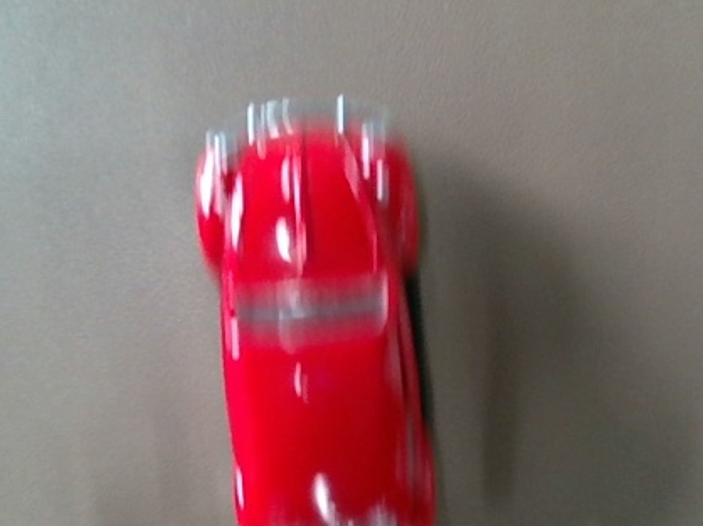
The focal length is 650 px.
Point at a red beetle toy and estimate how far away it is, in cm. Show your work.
Pixel: (305, 195)
Edges: (224, 365), (413, 348)
Size in the image = √((413 − 224)² + (365 − 348)²) = 190 px
Physical size ≈ 3.7 cm
Depth = focal length × physical size / size in the image = 650 × 3.7 / 190 = 12.7 cm
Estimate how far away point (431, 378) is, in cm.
16.1
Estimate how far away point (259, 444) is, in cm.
12.3
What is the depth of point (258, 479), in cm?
12.4
